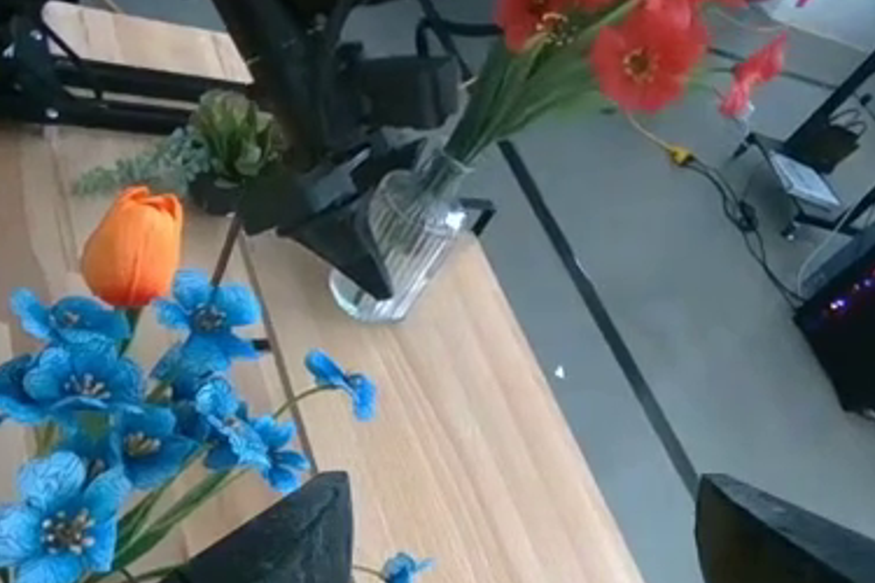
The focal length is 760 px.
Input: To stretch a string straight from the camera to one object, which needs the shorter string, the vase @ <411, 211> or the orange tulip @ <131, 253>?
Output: The orange tulip.
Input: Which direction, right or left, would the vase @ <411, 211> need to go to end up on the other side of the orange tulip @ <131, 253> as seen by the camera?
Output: Left.
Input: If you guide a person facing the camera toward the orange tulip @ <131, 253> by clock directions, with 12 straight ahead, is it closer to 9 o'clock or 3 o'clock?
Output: 3 o'clock.
